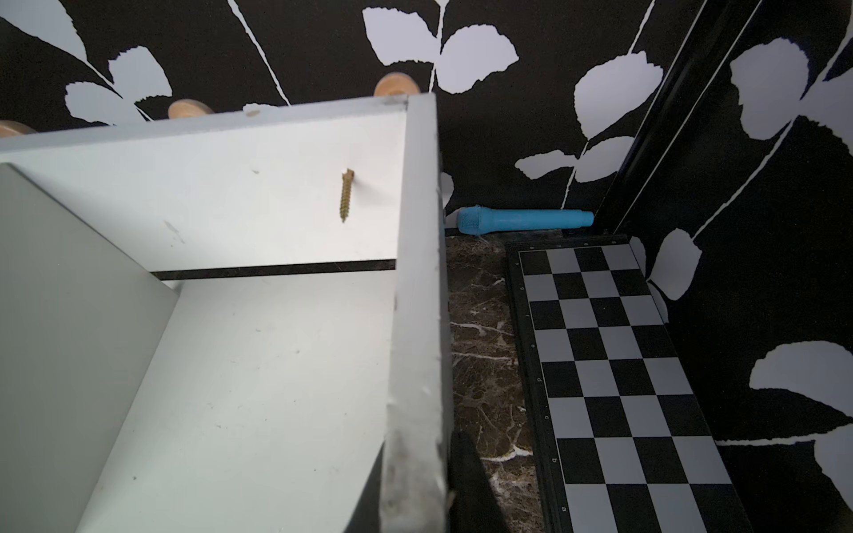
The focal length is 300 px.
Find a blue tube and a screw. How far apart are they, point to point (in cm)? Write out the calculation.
Blue tube: at (478, 219), depth ~ 49.9 cm
Screw: at (348, 176), depth ~ 13.4 cm
Gap in the image plane ~ 13.4 cm
Depth gap = 49.9 - 13.4 = 36.5 cm
Total distance = sqrt(gap in the image plane**2 + depth gap**2) = sqrt(13.4**2 + 36.5**2) = 38.9 cm
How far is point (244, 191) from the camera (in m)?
0.145
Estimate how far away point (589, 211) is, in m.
0.516
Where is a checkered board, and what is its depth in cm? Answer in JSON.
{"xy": [632, 471], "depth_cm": 30.6}
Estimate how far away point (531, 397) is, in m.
0.358
